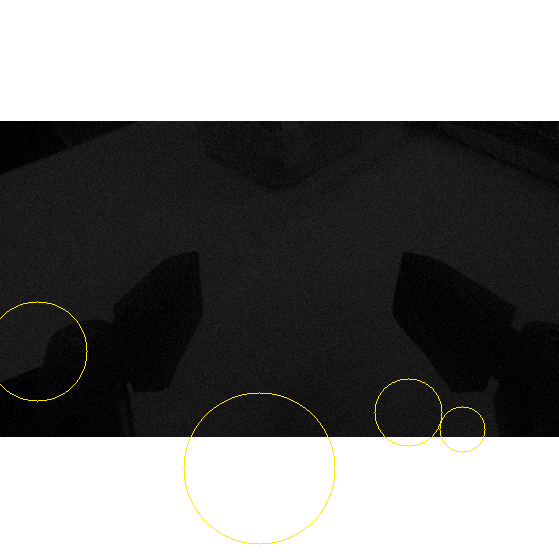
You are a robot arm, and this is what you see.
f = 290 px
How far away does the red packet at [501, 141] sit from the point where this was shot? 239 mm.
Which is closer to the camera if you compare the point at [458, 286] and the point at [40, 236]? The point at [458, 286].
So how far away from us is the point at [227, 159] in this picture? 273 mm.
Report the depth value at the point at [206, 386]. 141 mm.
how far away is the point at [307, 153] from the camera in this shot 235 mm.
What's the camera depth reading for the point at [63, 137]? 1307 mm.
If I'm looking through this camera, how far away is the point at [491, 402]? 125 mm.
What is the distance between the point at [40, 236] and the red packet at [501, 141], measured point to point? 397 mm.
